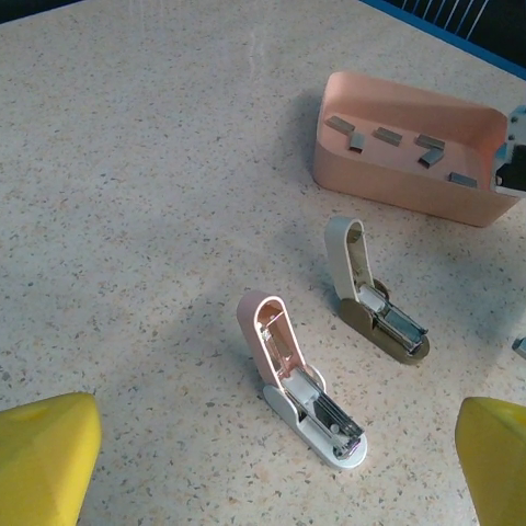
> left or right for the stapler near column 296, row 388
That's right.
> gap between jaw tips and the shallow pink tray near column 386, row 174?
28.0 cm from the fingertips.
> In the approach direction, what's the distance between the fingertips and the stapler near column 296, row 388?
Close to 11.6 cm.
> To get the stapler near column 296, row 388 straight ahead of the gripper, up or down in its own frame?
It's down.
